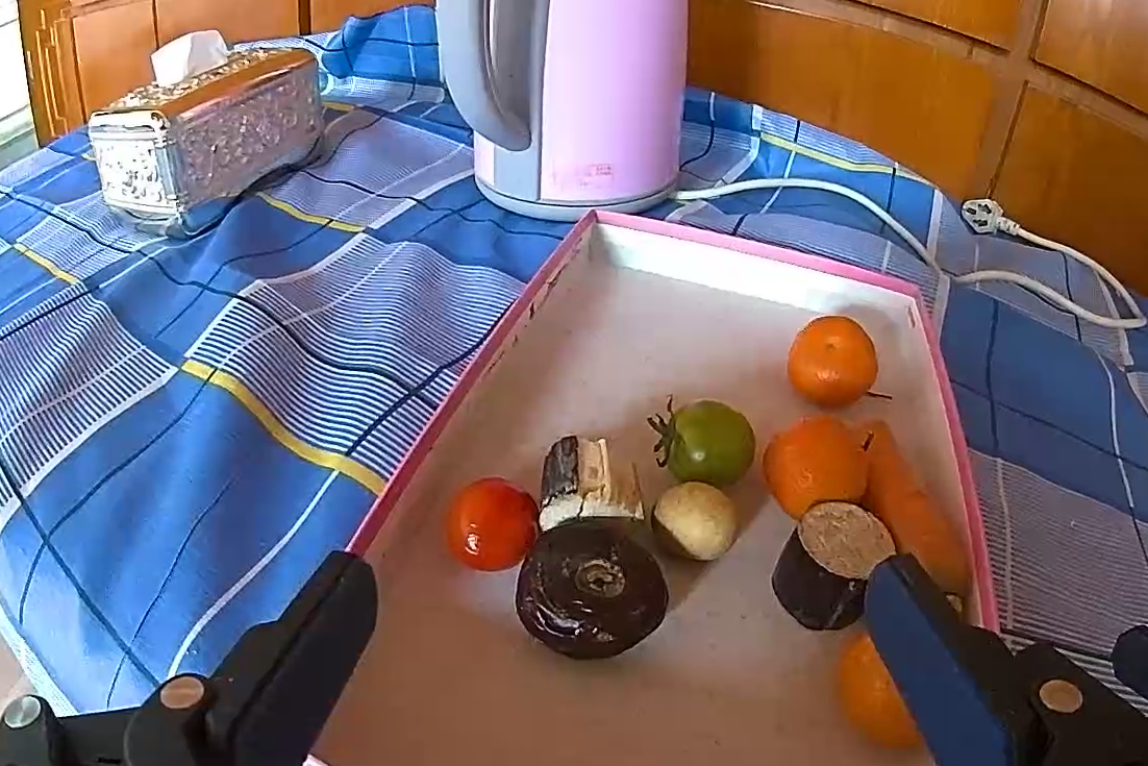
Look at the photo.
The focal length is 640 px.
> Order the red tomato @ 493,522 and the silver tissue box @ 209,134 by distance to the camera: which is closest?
The red tomato
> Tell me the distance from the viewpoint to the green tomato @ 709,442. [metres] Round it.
0.22 m
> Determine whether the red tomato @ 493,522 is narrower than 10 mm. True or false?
False
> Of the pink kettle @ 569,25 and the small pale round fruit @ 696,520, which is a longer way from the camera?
The pink kettle
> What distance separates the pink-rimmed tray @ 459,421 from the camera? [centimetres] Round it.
22 cm
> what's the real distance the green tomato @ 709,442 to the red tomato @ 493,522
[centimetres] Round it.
8 cm
